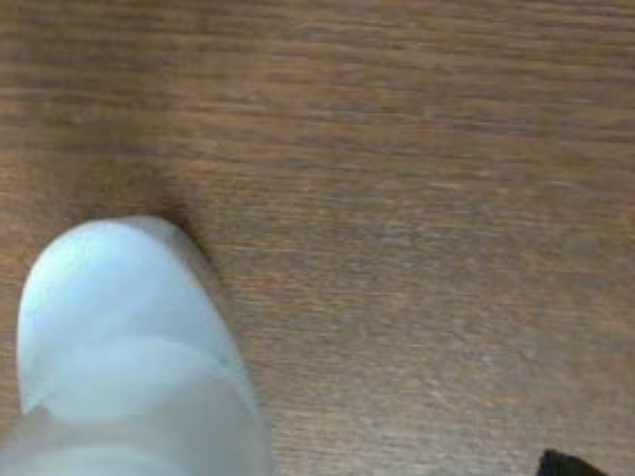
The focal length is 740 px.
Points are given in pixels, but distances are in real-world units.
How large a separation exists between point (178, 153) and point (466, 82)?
7.7 centimetres

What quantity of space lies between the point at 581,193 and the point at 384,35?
0.065 m

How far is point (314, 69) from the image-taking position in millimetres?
197

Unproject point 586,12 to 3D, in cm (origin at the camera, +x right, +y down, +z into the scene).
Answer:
(6.7, -5.8, 20.7)

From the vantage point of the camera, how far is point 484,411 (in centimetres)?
20.6

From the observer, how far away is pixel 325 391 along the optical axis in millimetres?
200

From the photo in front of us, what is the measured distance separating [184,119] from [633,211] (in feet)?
0.388

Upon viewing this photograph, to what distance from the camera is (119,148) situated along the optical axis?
190 mm

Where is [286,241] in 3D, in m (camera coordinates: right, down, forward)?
(-0.009, 0.001, 0.197)

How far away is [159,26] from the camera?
19.0cm

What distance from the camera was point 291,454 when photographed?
0.199 metres

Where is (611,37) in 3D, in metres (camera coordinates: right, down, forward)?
(0.073, -0.051, 0.208)

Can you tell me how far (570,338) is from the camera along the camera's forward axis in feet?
0.686

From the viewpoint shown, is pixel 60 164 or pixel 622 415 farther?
pixel 622 415

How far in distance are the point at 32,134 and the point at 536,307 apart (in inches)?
5.51

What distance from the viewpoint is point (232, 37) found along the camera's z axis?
193 mm

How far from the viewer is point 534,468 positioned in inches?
8.22

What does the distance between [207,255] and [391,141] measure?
0.185 ft

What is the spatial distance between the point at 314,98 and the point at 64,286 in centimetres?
8.1
